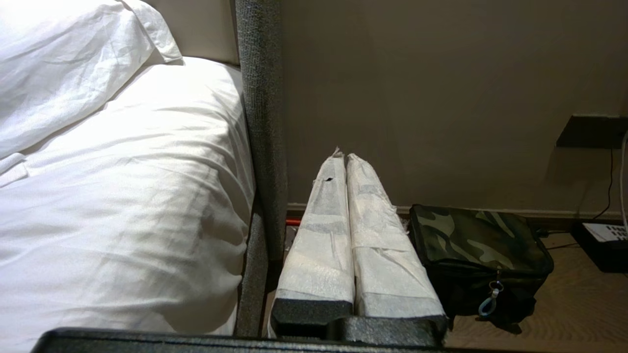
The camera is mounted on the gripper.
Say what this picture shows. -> A gripper with two tape-wrapped fingers reaches out beside a bed with white bedding, with a camouflage bag on the floor against a plain wall to the right.
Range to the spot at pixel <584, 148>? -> 857 millimeters
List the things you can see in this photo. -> A bed with white linens, a grey headboard edge, two gripper fingers wrapped in whitish tape, a camouflage bag, a telephone-like device with buttons, a dark wall fixture and some cables are in view.
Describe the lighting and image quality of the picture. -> The light is dim and uneven, with the bed brightly lit on the left and the wall and floor on the right in shadow, and the image is slightly soft.
